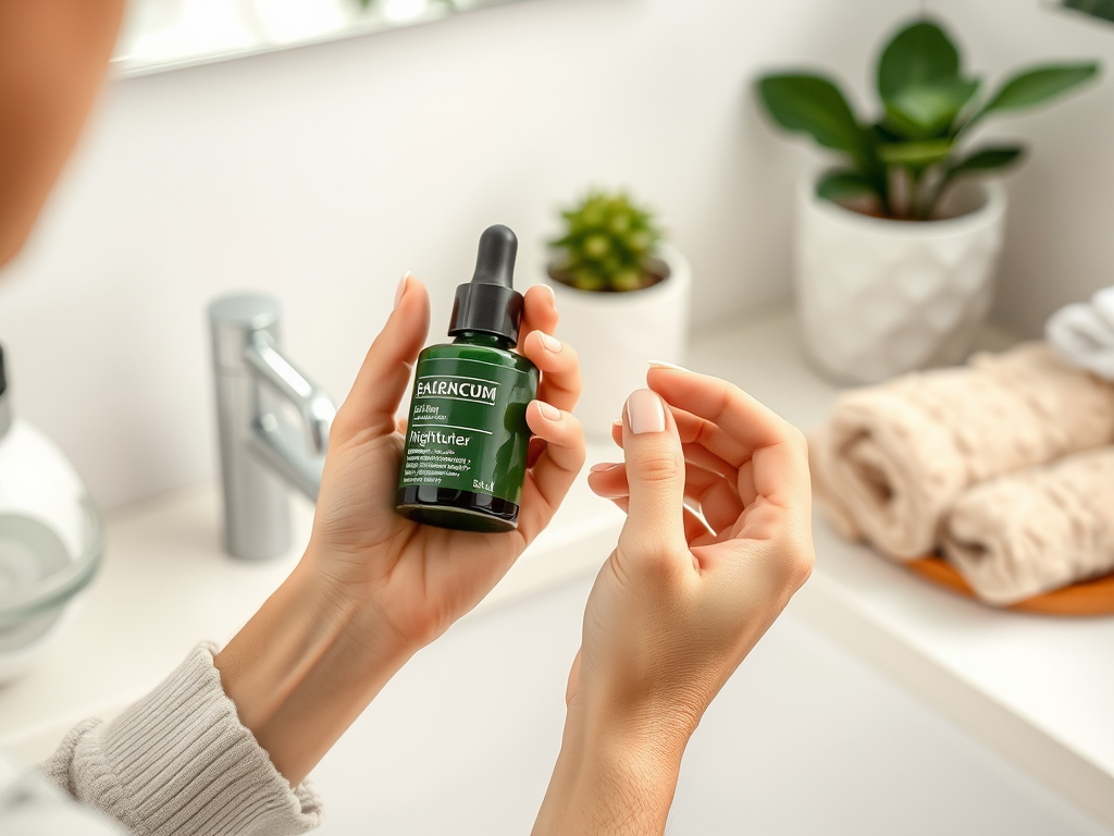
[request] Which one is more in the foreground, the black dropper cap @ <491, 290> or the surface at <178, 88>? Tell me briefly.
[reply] Looks like the black dropper cap @ <491, 290>.
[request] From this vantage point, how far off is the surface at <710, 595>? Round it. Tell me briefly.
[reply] Estimated at 58 cm.
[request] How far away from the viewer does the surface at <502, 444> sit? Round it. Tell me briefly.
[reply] Roughly 59 cm from the viewpoint.
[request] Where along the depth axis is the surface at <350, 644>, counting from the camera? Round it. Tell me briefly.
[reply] Approximately 63 cm.
